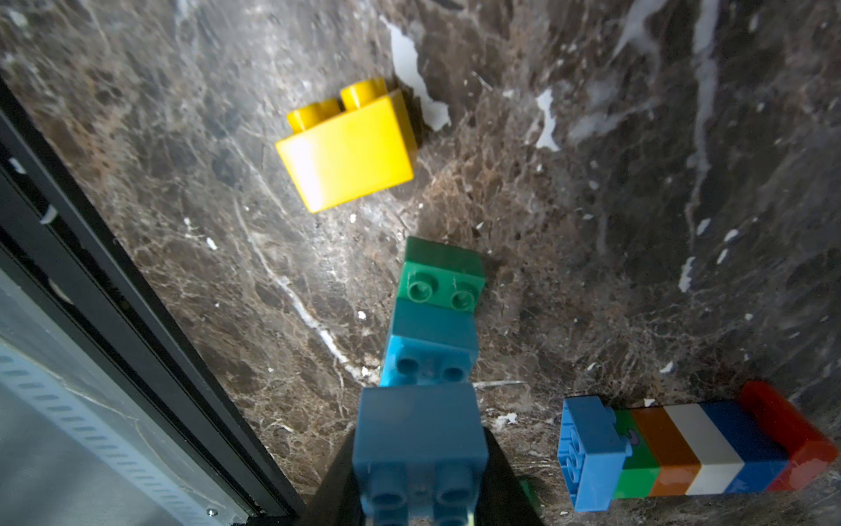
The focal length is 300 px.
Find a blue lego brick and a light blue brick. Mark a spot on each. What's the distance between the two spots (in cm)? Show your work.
Blue lego brick: pixel (418, 424), depth ≈ 7.4 cm
Light blue brick: pixel (430, 346), depth ≈ 10.1 cm
Gap across the image ≈ 1.2 cm
Depth gap = 10.1 - 7.4 = 2.7 cm
Distance = √(gap across the image² + depth gap²) = √(1.2² + 2.7²) = 3.0 cm
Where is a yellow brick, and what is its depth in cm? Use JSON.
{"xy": [348, 145], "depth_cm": 7.5}
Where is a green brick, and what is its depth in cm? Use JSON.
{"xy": [439, 277], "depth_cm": 10.8}
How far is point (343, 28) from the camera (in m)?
0.088
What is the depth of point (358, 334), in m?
0.153
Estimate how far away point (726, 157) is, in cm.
10.2
